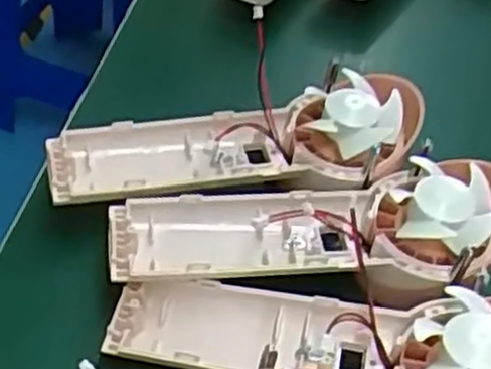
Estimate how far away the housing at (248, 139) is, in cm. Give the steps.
Edge pixels: (49, 193), (425, 108)
Real span ≈ 18.2 cm
Span in pixels = √((425 - 49)² + (193 - 108)²) = 385 px
Focal length ≈ 770 px
Depth = focal length · real span / span in pixels = 770 · 18.2 / 385 = 36.4 cm
